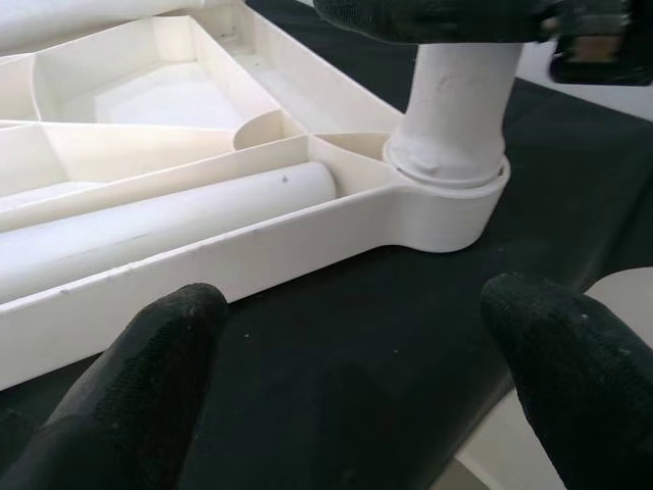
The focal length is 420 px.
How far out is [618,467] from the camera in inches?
2.37

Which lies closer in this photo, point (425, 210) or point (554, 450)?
point (554, 450)

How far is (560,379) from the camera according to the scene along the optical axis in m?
0.07

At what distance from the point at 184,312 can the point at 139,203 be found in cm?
8.9

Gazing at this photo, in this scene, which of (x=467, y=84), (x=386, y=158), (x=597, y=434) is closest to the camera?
(x=597, y=434)

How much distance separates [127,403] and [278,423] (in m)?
0.08

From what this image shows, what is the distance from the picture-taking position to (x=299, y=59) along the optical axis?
0.919ft

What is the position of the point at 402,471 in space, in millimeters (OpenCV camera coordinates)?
(23, 72, 129)

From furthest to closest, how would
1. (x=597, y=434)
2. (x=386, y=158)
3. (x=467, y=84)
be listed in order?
(x=386, y=158), (x=467, y=84), (x=597, y=434)

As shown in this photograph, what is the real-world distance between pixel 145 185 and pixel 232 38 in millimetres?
250

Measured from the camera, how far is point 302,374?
0.15 metres

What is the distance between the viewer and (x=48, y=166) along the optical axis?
0.20m

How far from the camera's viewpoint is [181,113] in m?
0.26

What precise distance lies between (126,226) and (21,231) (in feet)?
0.11

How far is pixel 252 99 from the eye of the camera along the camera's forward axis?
233 mm

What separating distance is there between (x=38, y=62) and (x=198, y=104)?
0.303 ft

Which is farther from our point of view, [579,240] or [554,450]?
[579,240]

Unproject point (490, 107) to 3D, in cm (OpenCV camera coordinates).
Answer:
(5.6, -4.8, 14.2)

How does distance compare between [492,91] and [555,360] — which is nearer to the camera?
[555,360]

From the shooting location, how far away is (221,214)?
15.5cm

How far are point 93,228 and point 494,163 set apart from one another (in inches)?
5.90

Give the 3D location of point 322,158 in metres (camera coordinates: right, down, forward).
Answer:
(-0.004, -0.038, 0.180)

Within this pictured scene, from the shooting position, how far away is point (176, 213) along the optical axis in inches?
5.86
